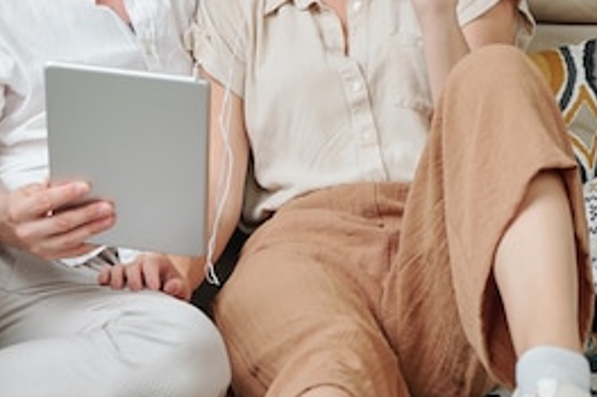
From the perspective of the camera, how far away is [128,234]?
60.7 inches

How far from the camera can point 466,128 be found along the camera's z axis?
4.91ft

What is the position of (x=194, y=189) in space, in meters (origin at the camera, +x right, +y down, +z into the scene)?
(-0.10, -0.01, 1.52)

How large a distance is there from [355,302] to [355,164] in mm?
204

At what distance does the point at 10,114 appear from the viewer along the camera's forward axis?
1.73m

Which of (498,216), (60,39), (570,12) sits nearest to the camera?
(498,216)

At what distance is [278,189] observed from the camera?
182 centimetres

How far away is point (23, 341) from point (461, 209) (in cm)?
49

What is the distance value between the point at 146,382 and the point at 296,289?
196 mm

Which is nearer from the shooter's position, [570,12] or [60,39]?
[60,39]

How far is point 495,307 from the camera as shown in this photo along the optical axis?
150 cm

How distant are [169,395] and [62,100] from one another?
1.06 ft

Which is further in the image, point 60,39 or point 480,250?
point 60,39

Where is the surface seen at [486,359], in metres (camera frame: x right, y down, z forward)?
(0.18, 0.15, 1.49)

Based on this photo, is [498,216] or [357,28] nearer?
[498,216]

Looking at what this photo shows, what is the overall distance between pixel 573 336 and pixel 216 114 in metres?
0.55

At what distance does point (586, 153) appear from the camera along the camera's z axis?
6.94ft

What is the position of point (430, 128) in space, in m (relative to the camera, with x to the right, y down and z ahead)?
(0.14, -0.08, 1.67)

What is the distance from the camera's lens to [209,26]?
1.80 metres

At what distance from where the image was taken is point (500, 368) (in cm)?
150

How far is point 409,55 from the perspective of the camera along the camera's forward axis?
178 cm

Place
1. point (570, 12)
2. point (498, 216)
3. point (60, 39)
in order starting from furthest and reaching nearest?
point (570, 12)
point (60, 39)
point (498, 216)

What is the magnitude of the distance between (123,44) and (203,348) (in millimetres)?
392
